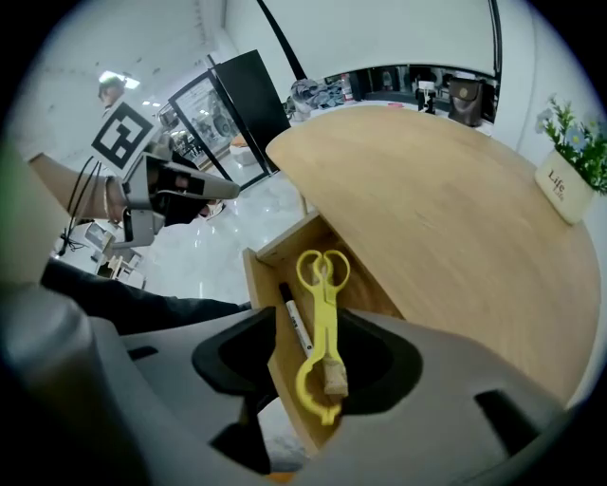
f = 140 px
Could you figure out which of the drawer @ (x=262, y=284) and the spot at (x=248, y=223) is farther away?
the spot at (x=248, y=223)
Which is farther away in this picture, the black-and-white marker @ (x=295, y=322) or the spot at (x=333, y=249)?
the spot at (x=333, y=249)
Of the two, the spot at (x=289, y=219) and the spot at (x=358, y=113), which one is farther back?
the spot at (x=289, y=219)
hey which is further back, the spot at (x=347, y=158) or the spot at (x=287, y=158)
the spot at (x=287, y=158)
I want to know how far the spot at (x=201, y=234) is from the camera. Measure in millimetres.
~1230 millimetres
